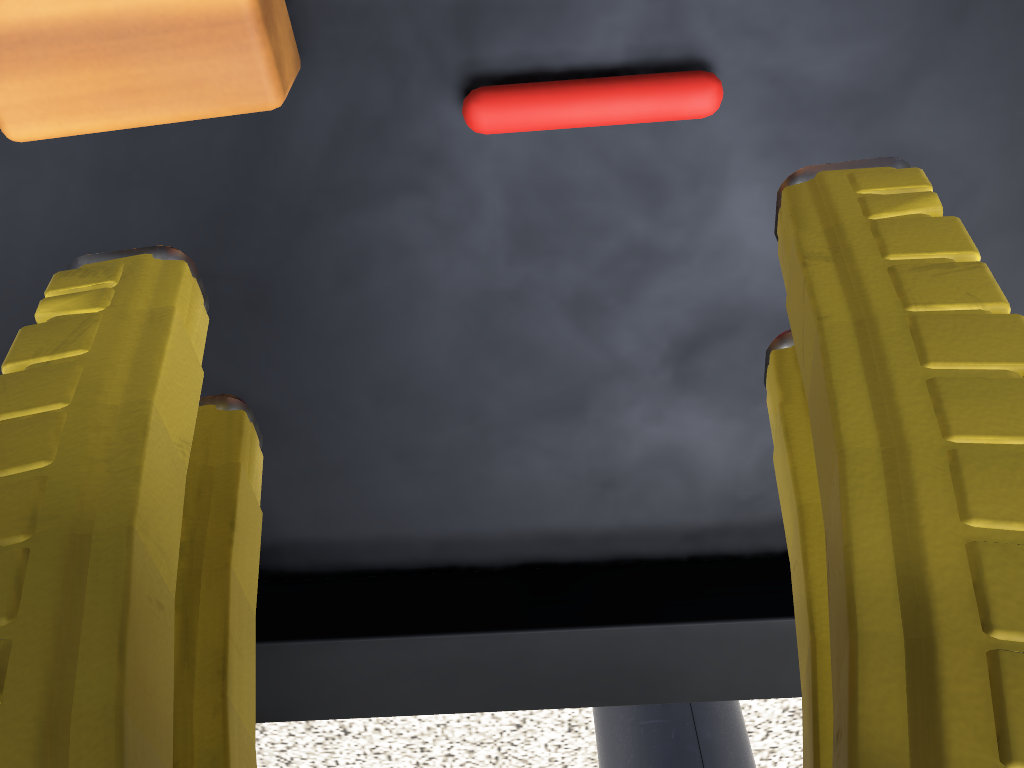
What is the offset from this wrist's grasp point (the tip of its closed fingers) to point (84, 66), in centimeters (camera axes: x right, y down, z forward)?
(-12.4, -8.5, 11.4)

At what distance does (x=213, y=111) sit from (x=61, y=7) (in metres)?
0.05

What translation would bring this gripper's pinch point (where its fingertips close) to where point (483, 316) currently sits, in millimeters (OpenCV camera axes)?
(-9, -20, 219)

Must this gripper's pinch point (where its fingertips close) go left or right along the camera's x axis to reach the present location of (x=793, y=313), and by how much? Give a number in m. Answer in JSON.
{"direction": "right", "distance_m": 0.041}

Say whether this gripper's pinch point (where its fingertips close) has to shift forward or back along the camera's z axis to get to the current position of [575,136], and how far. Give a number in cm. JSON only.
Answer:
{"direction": "forward", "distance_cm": 17.3}

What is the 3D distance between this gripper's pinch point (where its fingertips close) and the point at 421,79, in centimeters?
18.8

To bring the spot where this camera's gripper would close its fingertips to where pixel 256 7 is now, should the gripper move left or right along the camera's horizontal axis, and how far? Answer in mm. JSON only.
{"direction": "left", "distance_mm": 71}

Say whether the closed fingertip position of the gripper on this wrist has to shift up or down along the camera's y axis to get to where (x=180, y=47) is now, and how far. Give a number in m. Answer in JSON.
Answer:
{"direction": "up", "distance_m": 0.090}

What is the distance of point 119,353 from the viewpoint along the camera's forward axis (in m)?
0.11

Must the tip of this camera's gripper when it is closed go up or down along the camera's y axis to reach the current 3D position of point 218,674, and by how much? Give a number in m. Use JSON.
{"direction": "down", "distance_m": 0.045}

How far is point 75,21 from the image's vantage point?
0.25 meters

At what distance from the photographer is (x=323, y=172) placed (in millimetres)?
325

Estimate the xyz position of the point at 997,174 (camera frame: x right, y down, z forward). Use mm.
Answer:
(183, -79, 333)

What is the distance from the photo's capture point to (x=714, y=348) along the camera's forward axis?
379 millimetres

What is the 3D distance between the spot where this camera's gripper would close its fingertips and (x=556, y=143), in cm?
19.2

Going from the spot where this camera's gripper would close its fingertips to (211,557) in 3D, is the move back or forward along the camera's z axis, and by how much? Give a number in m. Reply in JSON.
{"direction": "back", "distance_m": 0.021}

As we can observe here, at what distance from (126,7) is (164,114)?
31 millimetres

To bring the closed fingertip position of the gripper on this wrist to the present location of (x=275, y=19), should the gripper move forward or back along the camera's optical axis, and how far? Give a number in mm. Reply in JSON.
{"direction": "forward", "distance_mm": 124}

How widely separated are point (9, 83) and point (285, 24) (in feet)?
0.27

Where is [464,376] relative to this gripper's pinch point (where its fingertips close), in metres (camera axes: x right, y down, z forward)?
(-0.018, 0.005, 0.238)
